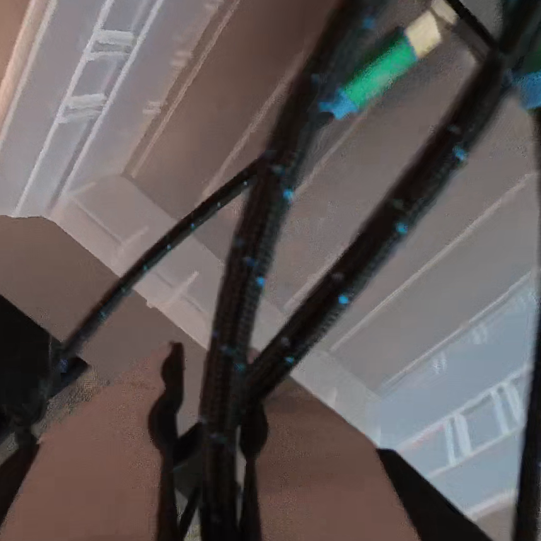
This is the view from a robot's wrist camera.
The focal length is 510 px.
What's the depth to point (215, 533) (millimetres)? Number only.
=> 76
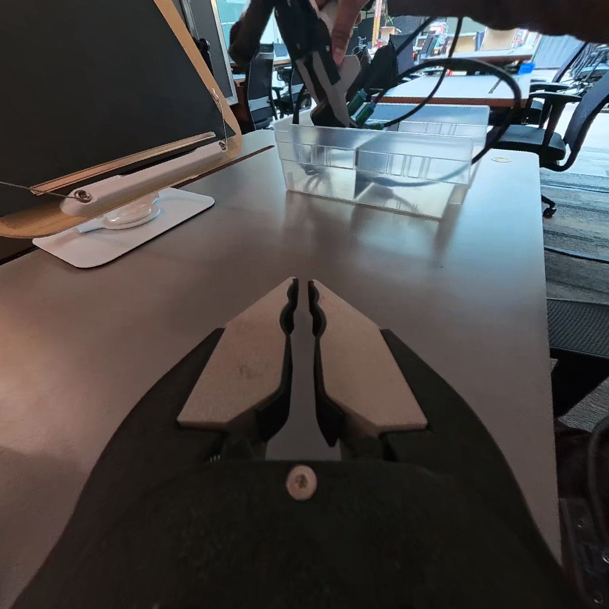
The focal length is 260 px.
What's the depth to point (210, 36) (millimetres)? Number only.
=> 761
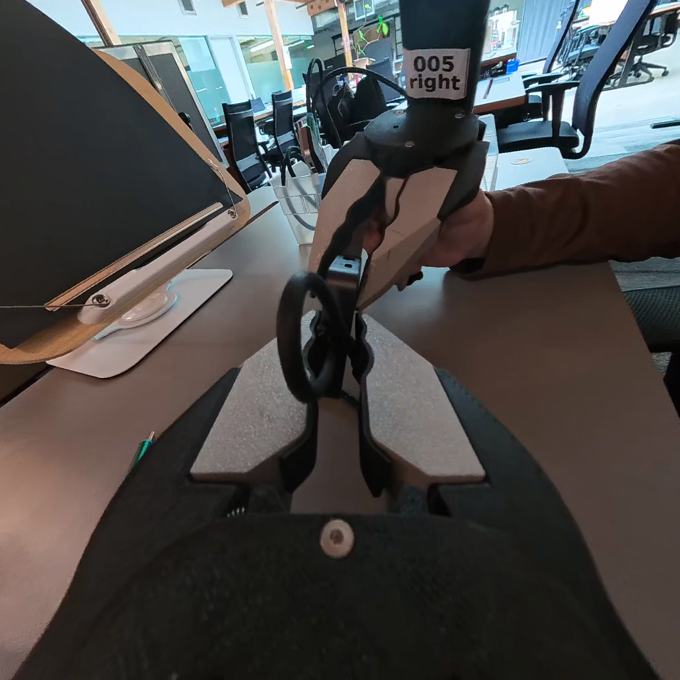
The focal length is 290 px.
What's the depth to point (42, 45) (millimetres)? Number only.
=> 293
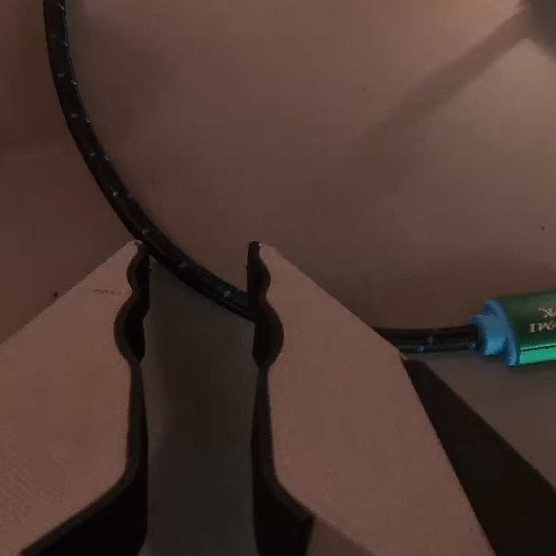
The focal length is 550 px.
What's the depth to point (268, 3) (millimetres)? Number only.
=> 192
